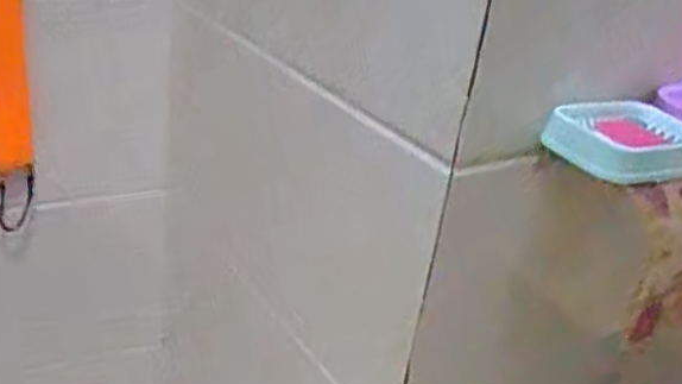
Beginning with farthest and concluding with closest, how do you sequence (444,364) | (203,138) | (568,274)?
(444,364) > (568,274) > (203,138)

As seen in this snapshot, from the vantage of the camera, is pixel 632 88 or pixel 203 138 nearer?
pixel 203 138

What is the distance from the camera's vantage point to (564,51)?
68.0 cm

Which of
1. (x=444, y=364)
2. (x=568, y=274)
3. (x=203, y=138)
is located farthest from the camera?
(x=444, y=364)

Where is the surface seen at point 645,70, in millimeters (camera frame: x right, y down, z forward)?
(281, -111, 731)

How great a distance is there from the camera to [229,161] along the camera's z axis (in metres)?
0.611

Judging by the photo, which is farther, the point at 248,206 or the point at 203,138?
the point at 248,206

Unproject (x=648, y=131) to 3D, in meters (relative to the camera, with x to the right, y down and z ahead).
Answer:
(0.264, -0.052, 0.680)

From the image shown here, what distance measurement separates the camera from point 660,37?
0.714m

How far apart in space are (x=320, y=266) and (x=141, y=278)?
6.30 inches

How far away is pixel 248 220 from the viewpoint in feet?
2.250

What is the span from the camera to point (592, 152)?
63.0 cm

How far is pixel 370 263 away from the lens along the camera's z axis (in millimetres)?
704

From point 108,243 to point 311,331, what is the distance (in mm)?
212

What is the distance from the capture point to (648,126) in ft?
2.235

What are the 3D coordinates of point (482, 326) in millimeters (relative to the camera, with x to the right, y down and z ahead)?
(131, 125, 715)

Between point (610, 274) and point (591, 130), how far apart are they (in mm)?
121

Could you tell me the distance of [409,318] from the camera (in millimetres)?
714

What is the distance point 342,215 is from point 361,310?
93 mm

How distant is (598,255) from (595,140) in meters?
0.094

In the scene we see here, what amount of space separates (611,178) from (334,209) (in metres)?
0.236

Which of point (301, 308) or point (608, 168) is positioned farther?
point (301, 308)

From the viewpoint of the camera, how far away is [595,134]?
65.3 centimetres
